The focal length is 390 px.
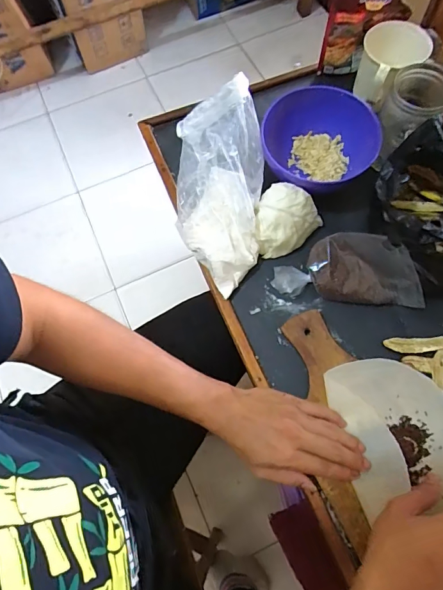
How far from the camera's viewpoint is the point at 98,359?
15.07 inches

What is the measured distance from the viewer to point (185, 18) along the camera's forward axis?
1.506 metres

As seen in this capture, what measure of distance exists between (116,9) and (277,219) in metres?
1.242

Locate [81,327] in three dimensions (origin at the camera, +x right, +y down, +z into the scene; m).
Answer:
(-0.133, 0.031, 0.375)

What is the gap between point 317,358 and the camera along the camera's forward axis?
47.6 cm

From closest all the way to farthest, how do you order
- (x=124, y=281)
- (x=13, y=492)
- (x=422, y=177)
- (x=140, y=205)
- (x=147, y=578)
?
(x=13, y=492) → (x=147, y=578) → (x=422, y=177) → (x=124, y=281) → (x=140, y=205)

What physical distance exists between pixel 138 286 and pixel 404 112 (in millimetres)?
907

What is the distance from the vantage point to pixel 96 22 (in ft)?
4.326

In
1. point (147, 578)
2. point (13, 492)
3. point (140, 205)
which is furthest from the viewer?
point (140, 205)

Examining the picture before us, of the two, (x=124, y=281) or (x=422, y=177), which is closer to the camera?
(x=422, y=177)

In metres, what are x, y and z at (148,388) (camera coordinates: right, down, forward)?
(-0.076, 0.097, 0.408)

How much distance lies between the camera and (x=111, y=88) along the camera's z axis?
4.832 ft

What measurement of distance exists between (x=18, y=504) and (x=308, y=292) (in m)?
0.385

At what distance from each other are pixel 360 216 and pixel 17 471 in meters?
0.475

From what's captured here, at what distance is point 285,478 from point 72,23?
4.954ft

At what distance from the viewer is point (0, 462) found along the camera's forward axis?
0.238m

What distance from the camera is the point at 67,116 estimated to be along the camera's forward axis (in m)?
1.443

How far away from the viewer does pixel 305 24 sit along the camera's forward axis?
56.38 inches

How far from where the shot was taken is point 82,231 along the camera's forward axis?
52.15 inches

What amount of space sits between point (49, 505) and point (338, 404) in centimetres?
31.1

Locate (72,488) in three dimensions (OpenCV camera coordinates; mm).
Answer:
(-114, 148, 302)

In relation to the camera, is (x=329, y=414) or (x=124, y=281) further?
(x=124, y=281)

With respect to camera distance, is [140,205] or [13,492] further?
[140,205]
